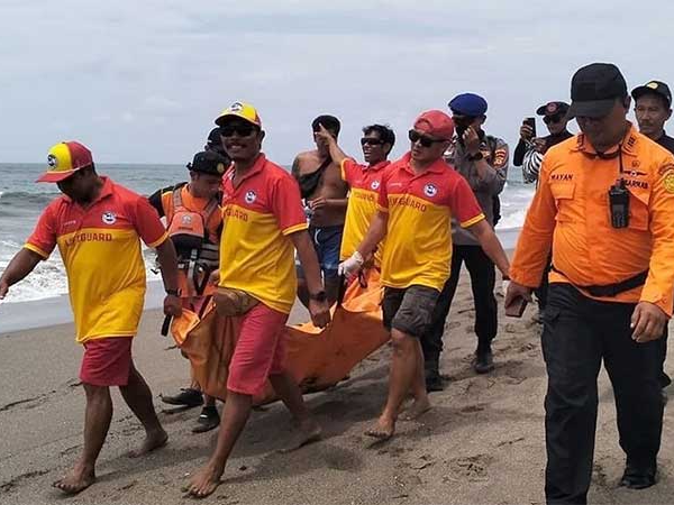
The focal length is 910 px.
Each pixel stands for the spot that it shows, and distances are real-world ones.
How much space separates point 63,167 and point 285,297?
1.32 meters

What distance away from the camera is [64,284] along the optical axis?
12.4 metres

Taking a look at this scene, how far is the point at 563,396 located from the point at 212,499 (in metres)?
1.82

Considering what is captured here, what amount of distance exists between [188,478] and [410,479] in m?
1.17

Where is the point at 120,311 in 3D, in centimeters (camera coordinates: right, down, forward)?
(-113, 31, 482)

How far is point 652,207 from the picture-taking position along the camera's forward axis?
3.50 metres

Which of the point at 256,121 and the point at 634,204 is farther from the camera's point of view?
the point at 256,121

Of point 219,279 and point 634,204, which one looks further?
point 219,279

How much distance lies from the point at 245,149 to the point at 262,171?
14 centimetres

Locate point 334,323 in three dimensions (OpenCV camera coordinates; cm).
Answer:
(-2, 43, 550)

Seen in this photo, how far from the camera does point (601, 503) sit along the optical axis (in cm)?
398

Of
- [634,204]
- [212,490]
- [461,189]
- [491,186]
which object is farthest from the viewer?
[491,186]

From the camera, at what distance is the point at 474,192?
6.40m

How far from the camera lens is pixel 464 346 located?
24.7 ft

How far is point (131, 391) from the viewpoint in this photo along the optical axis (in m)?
5.11

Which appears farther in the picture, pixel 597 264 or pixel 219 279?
pixel 219 279

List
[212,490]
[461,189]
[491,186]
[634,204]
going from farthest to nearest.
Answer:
[491,186]
[461,189]
[212,490]
[634,204]

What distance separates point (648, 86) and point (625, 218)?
189 cm

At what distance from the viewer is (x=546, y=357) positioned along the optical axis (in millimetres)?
3737

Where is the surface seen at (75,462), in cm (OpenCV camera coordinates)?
(-145, 117, 513)

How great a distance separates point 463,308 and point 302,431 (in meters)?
4.46

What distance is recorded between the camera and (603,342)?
12.2 feet

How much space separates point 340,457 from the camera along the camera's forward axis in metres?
4.87
